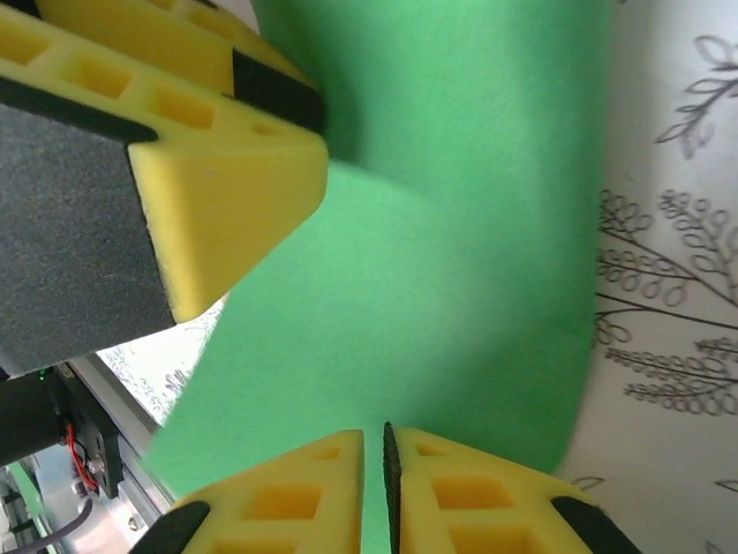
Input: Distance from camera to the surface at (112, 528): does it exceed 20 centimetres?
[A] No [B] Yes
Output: [B]
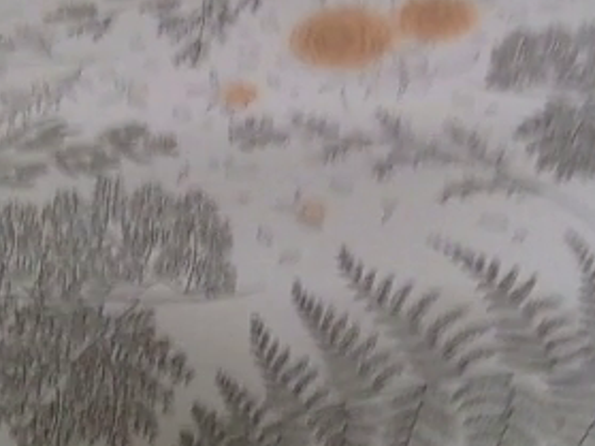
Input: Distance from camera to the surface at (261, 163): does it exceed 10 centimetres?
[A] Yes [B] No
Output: [A]
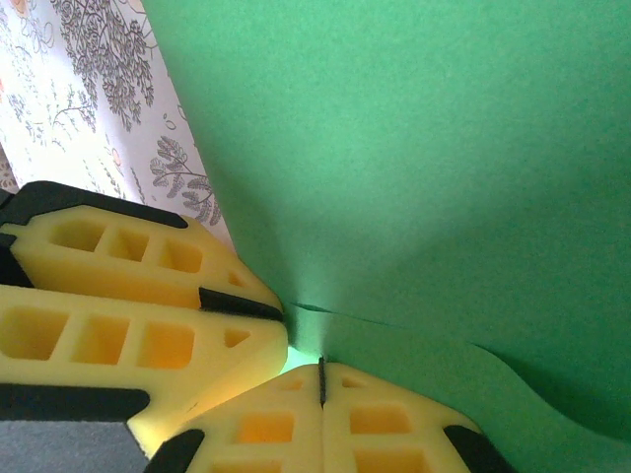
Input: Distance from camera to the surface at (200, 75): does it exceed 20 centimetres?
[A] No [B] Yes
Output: [A]
